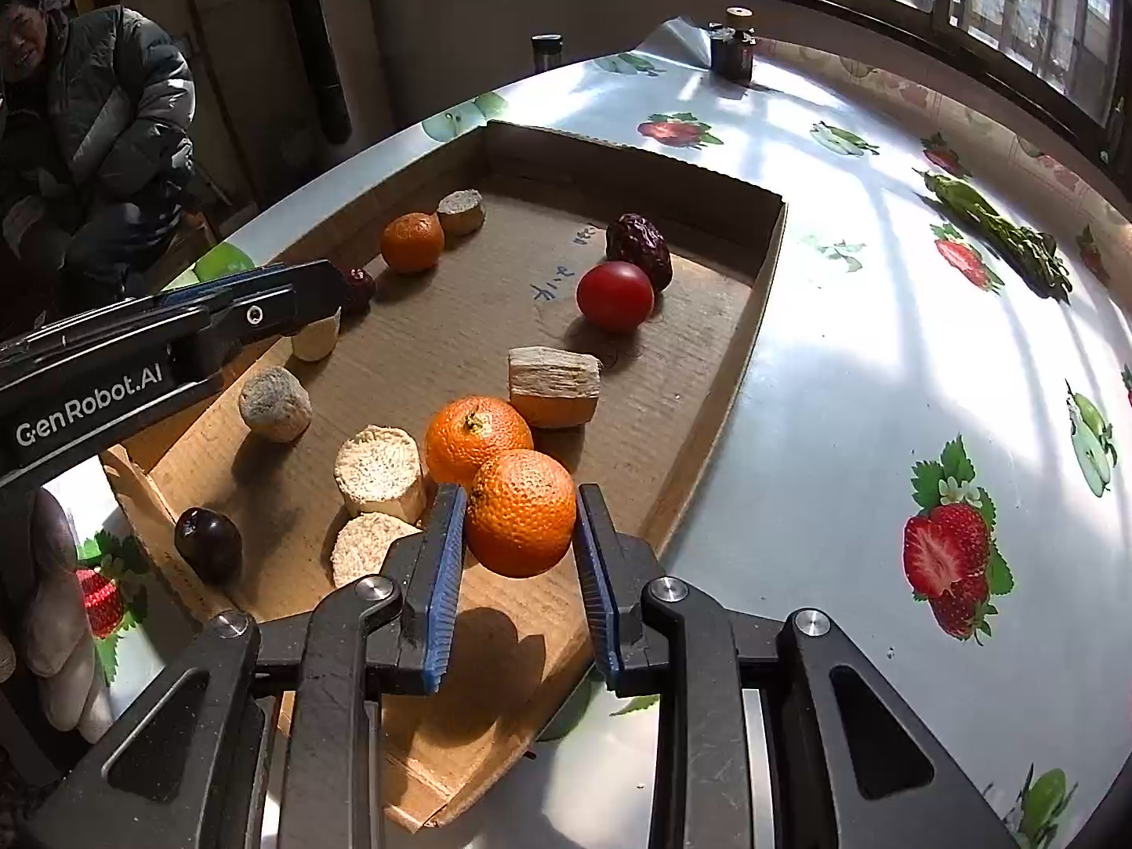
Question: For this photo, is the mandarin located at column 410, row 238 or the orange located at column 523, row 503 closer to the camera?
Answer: the orange

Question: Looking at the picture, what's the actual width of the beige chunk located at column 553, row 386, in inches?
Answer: approximately 1.2 inches

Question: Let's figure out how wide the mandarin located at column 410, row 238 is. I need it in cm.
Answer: approximately 3.3 centimeters

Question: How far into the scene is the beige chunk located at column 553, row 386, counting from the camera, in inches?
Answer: approximately 6.3 inches

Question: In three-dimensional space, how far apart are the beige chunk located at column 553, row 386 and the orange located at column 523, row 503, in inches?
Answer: approximately 2.6 inches

